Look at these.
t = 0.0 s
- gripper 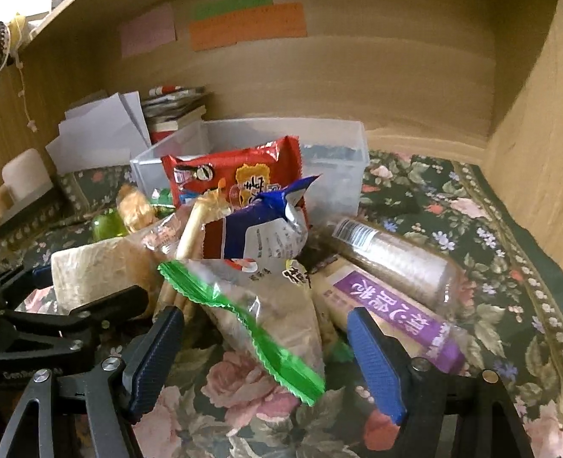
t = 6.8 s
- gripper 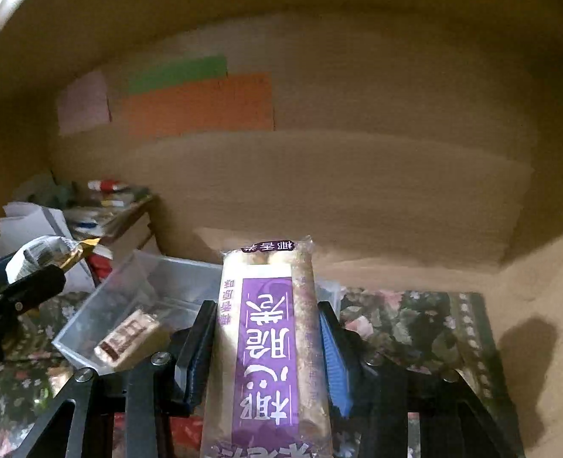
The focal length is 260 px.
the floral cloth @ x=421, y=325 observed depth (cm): 27.3
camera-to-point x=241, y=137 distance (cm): 27.7
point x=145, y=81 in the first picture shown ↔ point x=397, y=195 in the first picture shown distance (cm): 51.0
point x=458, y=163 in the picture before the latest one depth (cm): 36.2
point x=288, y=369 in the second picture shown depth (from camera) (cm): 8.1
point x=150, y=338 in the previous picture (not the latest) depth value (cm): 7.9
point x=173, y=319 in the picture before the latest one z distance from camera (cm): 9.5
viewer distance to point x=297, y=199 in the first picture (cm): 16.9
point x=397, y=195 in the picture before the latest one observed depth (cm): 30.2
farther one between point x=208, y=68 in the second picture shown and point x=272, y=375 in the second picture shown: point x=208, y=68 in the second picture shown
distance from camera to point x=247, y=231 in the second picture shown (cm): 34.3
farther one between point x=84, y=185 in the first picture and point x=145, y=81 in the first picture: point x=145, y=81 in the first picture
